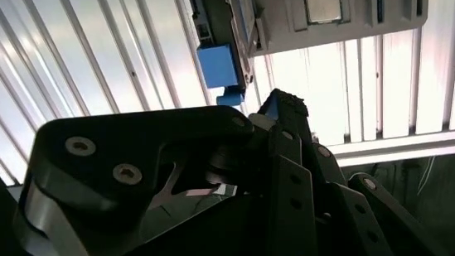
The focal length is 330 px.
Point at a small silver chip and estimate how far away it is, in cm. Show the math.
Location: (323, 1)
Edge pixels: (307, 6), (340, 3)
Size in the image = √((340 − 307)² + (6 − 3)²) = 33 px
Actual size ≈ 3.1 cm
Distance from the camera = focal length × actual size ÷ size in the image = 330 × 3.1 ÷ 33 = 31.0 cm
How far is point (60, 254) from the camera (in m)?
0.07
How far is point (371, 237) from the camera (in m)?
0.09
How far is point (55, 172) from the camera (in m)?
0.07
